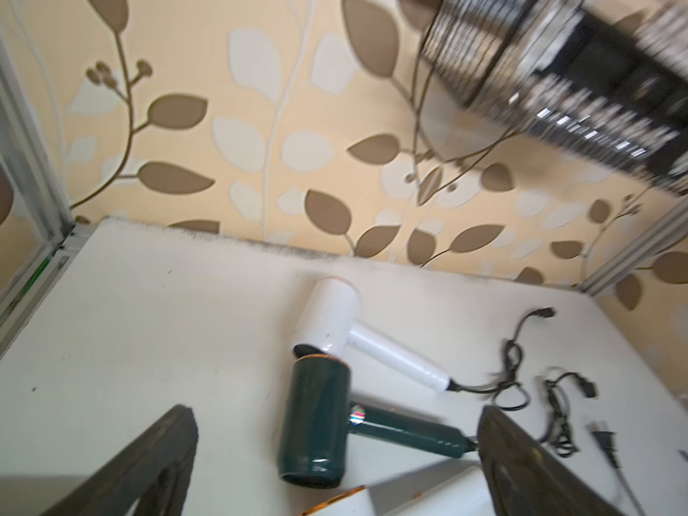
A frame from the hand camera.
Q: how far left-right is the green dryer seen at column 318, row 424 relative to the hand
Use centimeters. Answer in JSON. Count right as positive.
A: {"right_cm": -1.7}
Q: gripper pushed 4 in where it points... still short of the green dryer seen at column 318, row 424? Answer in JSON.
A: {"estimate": true}
